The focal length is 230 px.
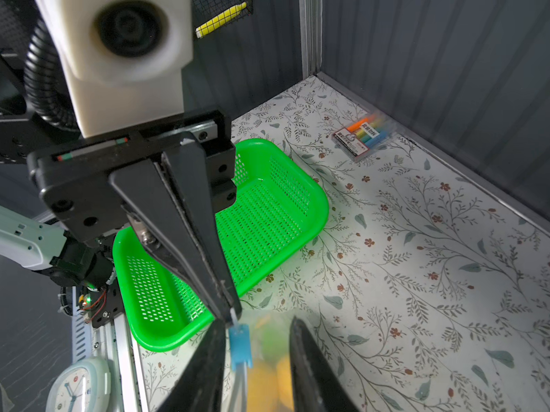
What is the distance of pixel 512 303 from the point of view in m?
0.38

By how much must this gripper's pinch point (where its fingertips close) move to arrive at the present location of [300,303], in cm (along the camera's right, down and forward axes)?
(5.1, 11.4, 32.6)

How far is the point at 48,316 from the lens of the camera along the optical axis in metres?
0.48

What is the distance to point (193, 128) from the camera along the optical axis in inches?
5.17

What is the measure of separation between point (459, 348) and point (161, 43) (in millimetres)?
484

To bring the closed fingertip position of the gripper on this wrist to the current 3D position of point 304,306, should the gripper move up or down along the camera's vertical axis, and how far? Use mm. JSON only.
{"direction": "down", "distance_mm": 117}

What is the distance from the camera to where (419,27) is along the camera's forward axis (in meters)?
0.47

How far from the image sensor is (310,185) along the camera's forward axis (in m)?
0.42

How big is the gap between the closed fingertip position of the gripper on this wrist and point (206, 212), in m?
0.05

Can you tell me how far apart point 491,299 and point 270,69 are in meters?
0.72

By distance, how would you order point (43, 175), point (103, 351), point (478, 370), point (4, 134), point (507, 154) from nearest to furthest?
point (43, 175)
point (4, 134)
point (478, 370)
point (103, 351)
point (507, 154)

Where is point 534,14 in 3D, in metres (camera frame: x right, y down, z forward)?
(0.352, -0.245, 0.339)

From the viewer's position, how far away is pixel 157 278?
1.514 ft

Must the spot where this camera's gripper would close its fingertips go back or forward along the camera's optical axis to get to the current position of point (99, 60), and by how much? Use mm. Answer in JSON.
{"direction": "back", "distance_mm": 26}

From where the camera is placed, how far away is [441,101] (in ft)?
1.66

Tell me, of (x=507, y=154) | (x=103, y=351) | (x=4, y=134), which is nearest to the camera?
(x=4, y=134)

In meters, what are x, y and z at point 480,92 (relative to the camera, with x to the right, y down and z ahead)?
(0.365, -0.190, 0.438)

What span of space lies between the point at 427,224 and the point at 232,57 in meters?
0.61

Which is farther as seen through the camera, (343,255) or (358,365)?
(343,255)

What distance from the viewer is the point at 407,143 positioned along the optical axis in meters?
0.56

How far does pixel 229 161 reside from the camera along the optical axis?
0.514 feet

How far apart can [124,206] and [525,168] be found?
2.016 feet

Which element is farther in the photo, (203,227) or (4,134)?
(4,134)

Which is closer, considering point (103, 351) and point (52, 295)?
point (103, 351)

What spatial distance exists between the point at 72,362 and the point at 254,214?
1.442ft

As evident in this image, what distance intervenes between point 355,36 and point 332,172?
0.34 metres

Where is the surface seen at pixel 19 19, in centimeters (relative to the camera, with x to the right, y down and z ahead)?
(-12.7, -8.7, 10.4)
